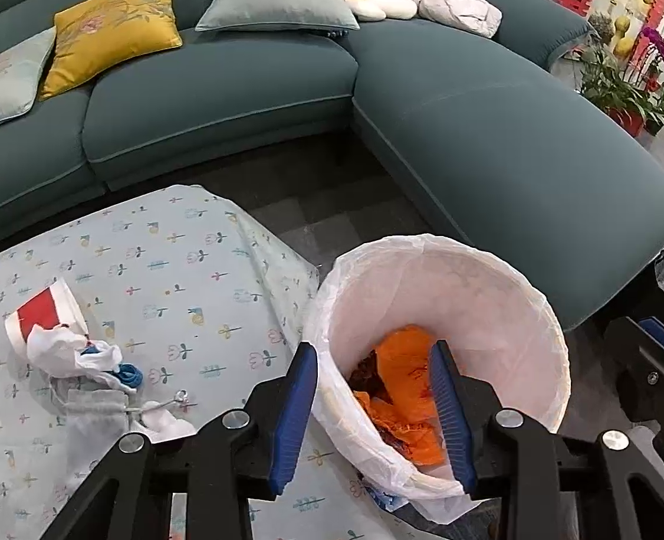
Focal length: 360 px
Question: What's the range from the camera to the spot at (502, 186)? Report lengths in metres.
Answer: 0.554

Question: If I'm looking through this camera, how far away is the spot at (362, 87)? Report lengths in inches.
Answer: 32.2

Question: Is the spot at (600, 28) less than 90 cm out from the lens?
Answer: no

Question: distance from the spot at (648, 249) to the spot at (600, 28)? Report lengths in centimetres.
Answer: 172.8

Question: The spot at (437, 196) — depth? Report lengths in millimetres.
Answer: 653

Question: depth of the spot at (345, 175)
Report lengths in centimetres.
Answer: 112.8

